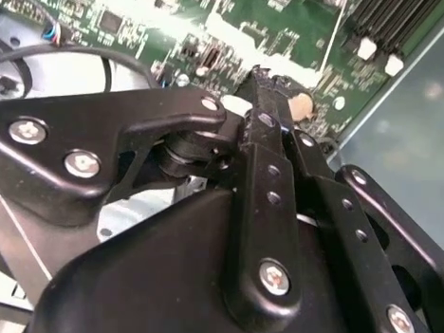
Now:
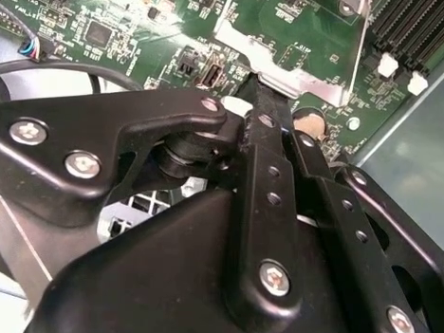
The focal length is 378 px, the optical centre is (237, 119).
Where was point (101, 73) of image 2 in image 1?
[112, 57]
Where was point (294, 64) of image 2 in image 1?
[285, 49]
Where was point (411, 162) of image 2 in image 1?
[389, 136]
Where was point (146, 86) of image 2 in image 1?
[152, 70]
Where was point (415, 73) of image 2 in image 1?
[391, 56]
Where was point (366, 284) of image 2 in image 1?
on the gripper
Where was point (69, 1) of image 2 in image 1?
out of view
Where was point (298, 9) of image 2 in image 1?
out of view
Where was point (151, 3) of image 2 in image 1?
out of view
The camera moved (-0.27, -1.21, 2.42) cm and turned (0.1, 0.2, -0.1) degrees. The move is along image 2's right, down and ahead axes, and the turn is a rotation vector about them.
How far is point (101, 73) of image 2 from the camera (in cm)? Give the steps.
In image 1: (112, 57)
Lens distortion: small
Without the rotation = (112, 57) rotated by (-0.1, -0.2, 0.1) degrees = (111, 57)
Parallax in y = 57 - 73 = -16 px
Pixels from centre = 57 - 119 = -62 px
Depth = (focal length · move down - pixels from centre · move ahead) / parallax = (378 · (-1.21) - (-62) · 2.42) / (-16) = (-457.38 - (-150.04)) / (-16) = -307.34 / (-16) = 19.2 cm
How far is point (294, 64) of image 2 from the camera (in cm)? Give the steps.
In image 1: (285, 49)
Lens distortion: small
Without the rotation = (285, 49) rotated by (-0.1, -0.2, 0.1) degrees = (284, 50)
Parallax in y = 50 - 64 = -14 px
Pixels from centre = 50 - 119 = -69 px
Depth = (focal length · move down - pixels from centre · move ahead) / parallax = (378 · (-1.21) - (-69) · 2.42) / (-14) = (-457.38 - (-166.98)) / (-14) = -290.4 / (-14) = 20.7 cm
